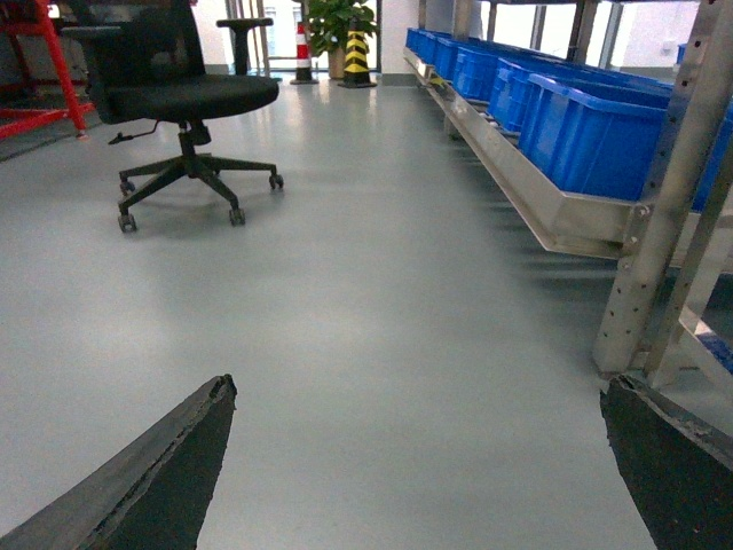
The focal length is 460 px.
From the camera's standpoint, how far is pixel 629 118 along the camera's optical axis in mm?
752

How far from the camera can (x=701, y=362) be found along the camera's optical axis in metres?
0.72

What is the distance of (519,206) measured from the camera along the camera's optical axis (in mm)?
985

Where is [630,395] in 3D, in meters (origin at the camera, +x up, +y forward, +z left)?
(-0.021, 0.088, -0.050)

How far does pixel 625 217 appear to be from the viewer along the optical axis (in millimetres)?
806

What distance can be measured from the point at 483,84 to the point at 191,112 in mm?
983

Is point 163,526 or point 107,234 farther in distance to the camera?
point 107,234

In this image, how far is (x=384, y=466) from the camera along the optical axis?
0.76m

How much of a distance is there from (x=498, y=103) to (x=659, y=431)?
1.44m

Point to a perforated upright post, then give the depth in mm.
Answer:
(659,218), 739 mm

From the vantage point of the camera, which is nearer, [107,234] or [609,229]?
[609,229]

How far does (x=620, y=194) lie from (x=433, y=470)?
59.5 centimetres

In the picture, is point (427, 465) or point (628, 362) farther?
point (628, 362)

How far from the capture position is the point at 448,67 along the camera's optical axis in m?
2.02

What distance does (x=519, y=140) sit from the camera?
1.10m

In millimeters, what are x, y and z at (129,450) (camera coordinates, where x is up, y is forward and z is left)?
(-28, 77, 41)

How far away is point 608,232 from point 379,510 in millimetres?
620

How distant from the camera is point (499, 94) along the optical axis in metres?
1.35
